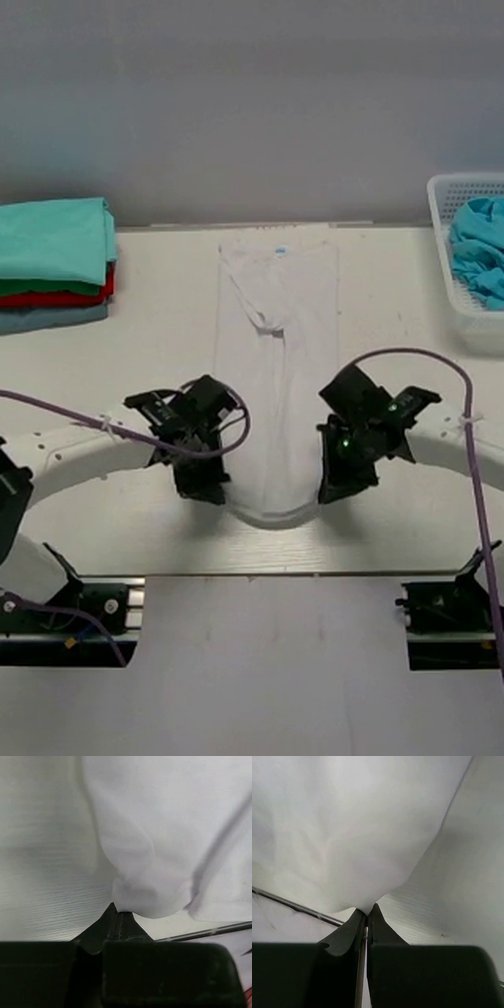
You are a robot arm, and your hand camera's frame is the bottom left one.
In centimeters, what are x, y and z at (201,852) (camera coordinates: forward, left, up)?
(15.8, -5.8, 2.3)

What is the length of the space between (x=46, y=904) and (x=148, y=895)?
0.266ft

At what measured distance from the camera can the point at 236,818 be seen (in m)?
0.144

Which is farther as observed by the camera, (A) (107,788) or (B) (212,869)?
(B) (212,869)

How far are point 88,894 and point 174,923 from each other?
11.3 cm

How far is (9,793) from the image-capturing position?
97 mm

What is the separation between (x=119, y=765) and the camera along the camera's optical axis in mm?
98

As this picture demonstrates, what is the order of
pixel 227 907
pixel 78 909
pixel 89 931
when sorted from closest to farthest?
pixel 89 931
pixel 78 909
pixel 227 907

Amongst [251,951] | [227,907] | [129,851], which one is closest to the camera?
[129,851]

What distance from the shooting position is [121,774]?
10.1 centimetres

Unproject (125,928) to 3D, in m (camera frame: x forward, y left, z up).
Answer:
(0.095, 0.000, -0.021)

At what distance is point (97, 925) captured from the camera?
0.322 feet

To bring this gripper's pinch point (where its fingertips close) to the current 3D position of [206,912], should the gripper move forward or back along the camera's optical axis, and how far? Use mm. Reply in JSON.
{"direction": "forward", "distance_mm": 72}

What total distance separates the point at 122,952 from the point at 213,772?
0.396 ft

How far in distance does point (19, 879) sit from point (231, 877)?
176 millimetres

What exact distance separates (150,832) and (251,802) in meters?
0.073

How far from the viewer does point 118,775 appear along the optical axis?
102 mm

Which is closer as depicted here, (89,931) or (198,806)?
(89,931)

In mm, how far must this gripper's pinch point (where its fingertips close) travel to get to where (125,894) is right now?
18

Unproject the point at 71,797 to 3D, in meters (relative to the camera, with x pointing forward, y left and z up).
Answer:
(0.105, 0.028, 0.043)

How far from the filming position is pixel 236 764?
116mm

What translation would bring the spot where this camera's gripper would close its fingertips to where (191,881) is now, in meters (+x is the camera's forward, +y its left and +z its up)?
(0.031, -0.062, 0.019)

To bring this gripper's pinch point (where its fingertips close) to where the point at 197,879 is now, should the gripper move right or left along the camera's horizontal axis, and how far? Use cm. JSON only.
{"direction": "right", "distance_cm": 6.7}

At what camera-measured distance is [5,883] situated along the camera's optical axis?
0.431 feet

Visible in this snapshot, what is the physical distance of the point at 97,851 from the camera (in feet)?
0.436

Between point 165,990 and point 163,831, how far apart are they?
0.385 feet

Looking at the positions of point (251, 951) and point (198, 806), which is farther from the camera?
point (251, 951)
